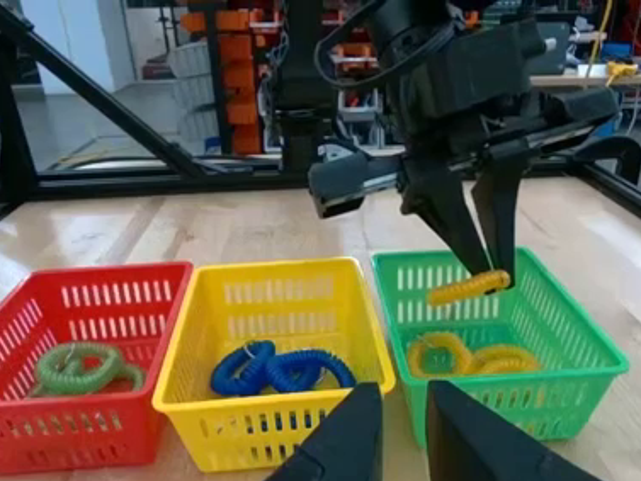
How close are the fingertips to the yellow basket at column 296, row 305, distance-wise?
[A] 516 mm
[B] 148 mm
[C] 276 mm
[C]
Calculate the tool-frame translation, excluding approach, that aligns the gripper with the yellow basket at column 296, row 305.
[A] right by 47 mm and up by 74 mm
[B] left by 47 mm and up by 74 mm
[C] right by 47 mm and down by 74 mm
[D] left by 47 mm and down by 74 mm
[D]
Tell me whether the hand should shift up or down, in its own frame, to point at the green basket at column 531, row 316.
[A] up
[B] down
[B]
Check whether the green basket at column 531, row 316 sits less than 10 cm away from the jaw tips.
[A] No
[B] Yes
[A]
